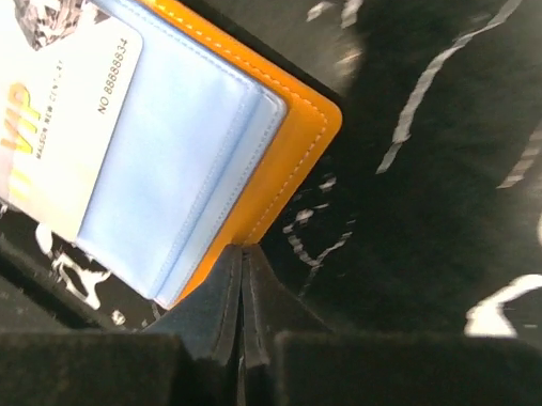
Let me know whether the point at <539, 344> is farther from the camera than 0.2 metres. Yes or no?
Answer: No
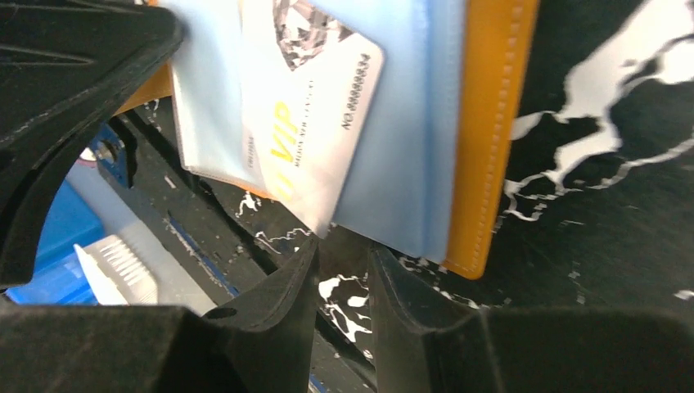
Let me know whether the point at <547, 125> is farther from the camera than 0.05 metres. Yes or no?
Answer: Yes
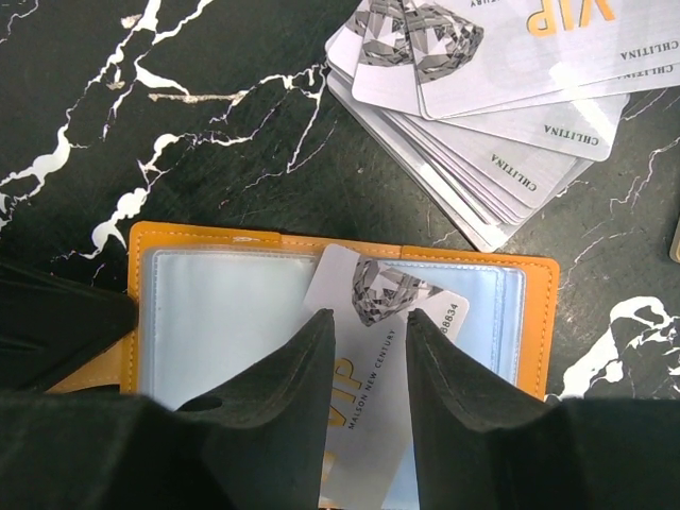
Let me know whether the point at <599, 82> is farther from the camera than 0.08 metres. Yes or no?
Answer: Yes
